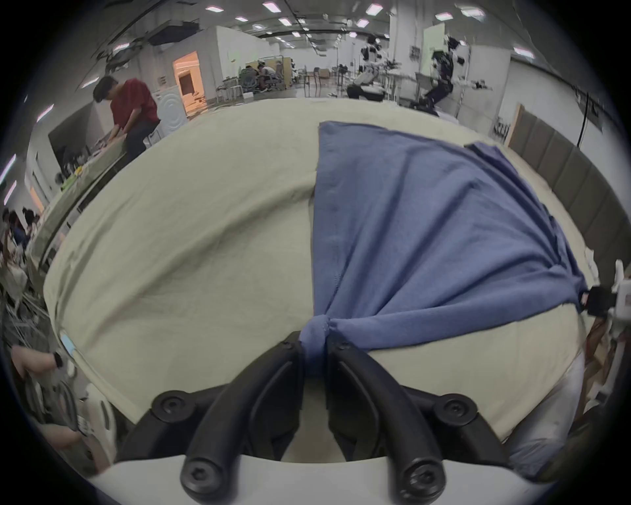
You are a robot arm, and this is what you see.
Input: Could you figure out which of the spot at (269,389) and the spot at (252,316) is farther away? Reply in plain English.
Output: Of the spot at (269,389) and the spot at (252,316), the more remote from the camera is the spot at (252,316).
Input: Estimate the camera's range to the spot at (275,237). Reply in plain English.
Output: The depth at the spot at (275,237) is 6.2 inches.
Input: How far into the scene is the spot at (299,162), counting from the camera? Reply in plain English.
Output: From the lens, the spot at (299,162) is about 9.2 inches away.
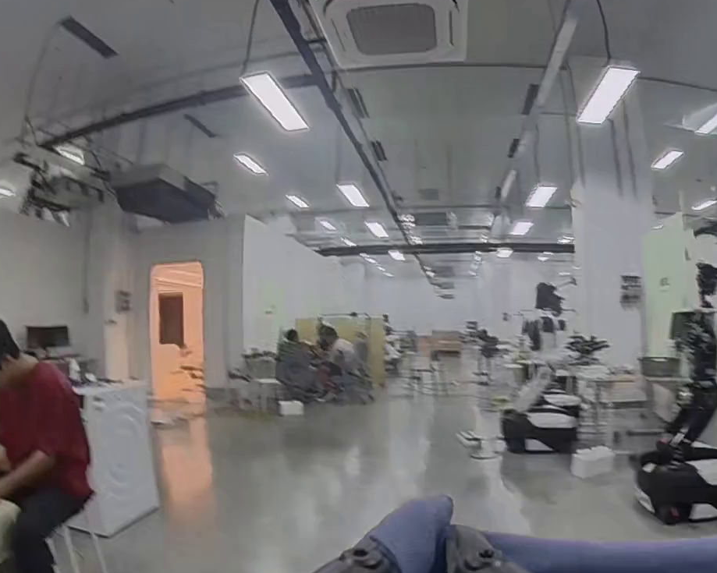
Input: Could you figure out which of the spot at (585,248) and the spot at (477,467) is farther away? Reply in plain English.
Output: Of the spot at (585,248) and the spot at (477,467), the more remote from the camera is the spot at (585,248).
Input: Estimate the camera's range to the spot at (168,518). Reply in plain English.
Output: The depth at the spot at (168,518) is 98.3 inches.
Input: How far into the scene is the spot at (609,258), counting from the camera? Reply in plain English.
Output: From the lens, the spot at (609,258) is about 222.4 inches away.
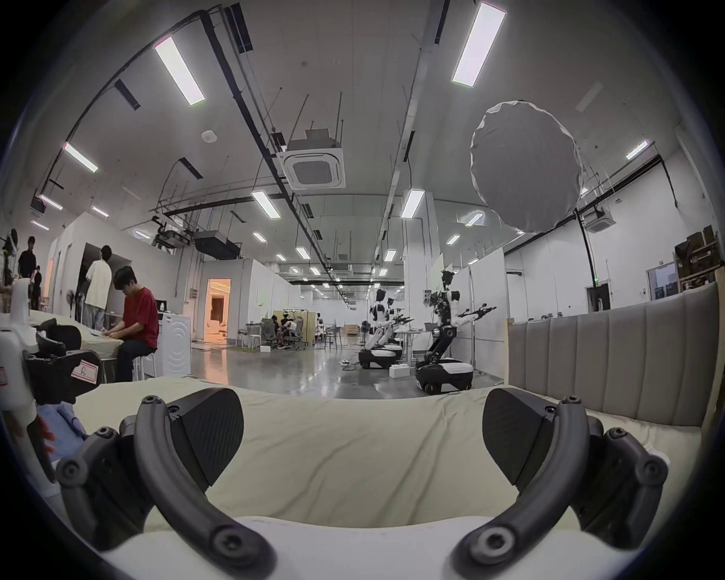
Input: Could you figure out which of the spot at (333,111) and the spot at (299,275) is farther away? Reply in plain English.
Output: Of the spot at (333,111) and the spot at (299,275), the more remote from the camera is the spot at (299,275).
Input: Estimate the camera's range to the spot at (293,322). Reply in plain English.
Output: The depth at the spot at (293,322) is 273.2 inches.
Input: How far into the scene is the spot at (247,378), counting from the camera? Reply in plain English.
Output: From the lens, the spot at (247,378) is about 112.2 inches away.
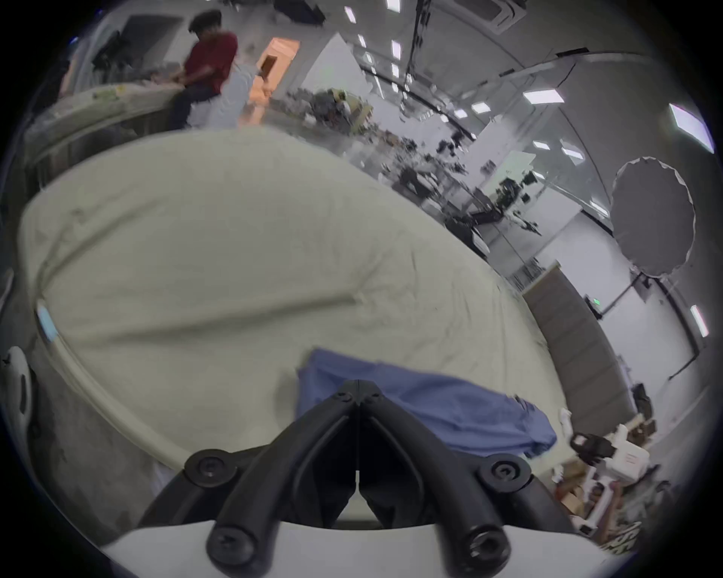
Input: Could you figure out which of the spot at (223,356) and the spot at (508,148) is farther away? Reply in plain English.
Output: Of the spot at (223,356) and the spot at (508,148), the more remote from the camera is the spot at (508,148).
Input: Estimate the camera's range to the spot at (309,403). Reply in plain English.
Output: The depth at the spot at (309,403) is 7.0 inches.
Input: How far into the scene is the spot at (437,283), counting from the camera? Reply in plain English.
Output: From the lens, the spot at (437,283) is about 20.1 inches away.
